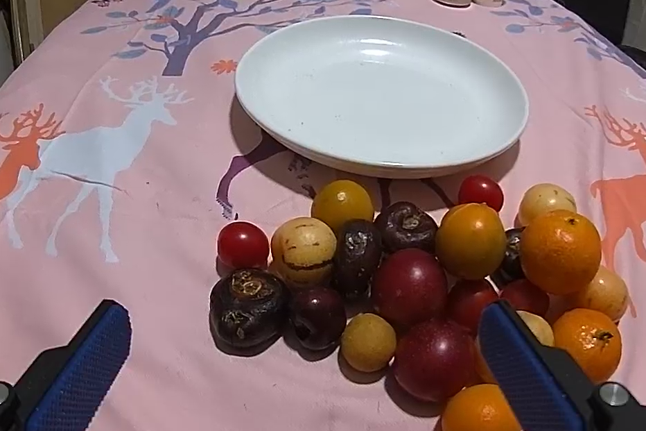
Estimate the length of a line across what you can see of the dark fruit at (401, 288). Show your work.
Real size ≈ 3.8 cm
Edge pixels: (372, 299), (445, 274)
Apparent size = √((445 − 372)² + (299 − 274)²) = 77 px
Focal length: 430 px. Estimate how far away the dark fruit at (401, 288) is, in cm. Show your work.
Depth = focal length × real size / apparent size = 430 × 3.8 / 77 = 21.2 cm
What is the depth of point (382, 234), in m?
0.24
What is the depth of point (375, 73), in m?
0.41
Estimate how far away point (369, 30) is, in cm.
44.7
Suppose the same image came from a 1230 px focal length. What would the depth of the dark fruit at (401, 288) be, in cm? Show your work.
Depth = focal length × real size / apparent size = 1230 × 3.8 / 77 = 60.7 cm
